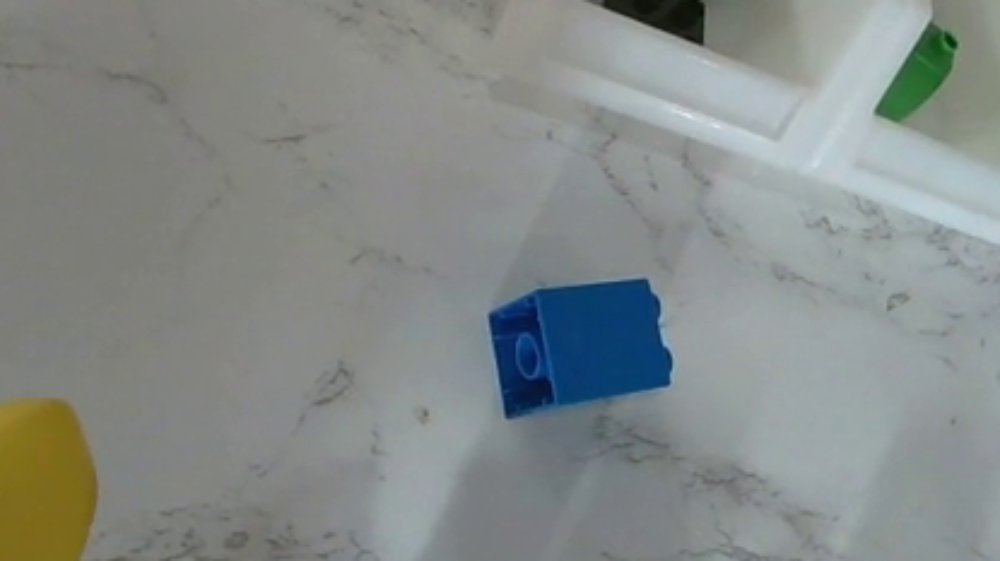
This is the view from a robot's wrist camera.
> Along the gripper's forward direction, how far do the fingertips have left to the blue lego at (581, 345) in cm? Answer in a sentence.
In the pointing direction, the distance still to close between the jaws and the blue lego at (581, 345) is 13.2 centimeters.
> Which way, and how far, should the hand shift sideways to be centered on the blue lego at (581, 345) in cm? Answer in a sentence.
The lateral move that lines the hand up with the blue lego at (581, 345) is 0.4 centimeters right.
